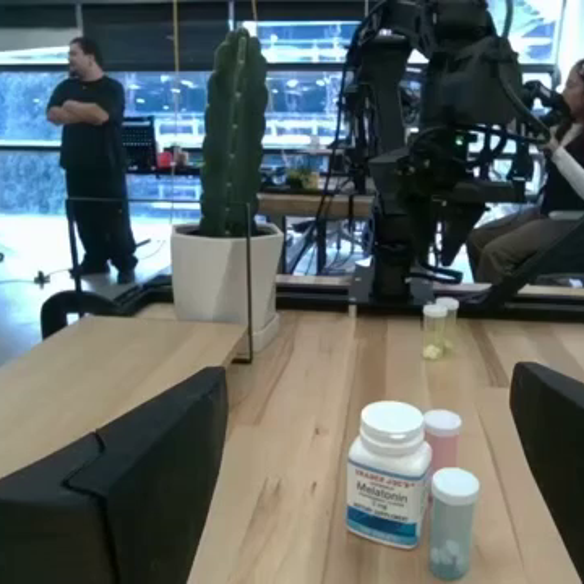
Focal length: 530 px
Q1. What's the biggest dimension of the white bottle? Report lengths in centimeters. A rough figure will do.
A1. 9 centimeters.

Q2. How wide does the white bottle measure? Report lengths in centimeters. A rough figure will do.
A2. 5 centimeters.

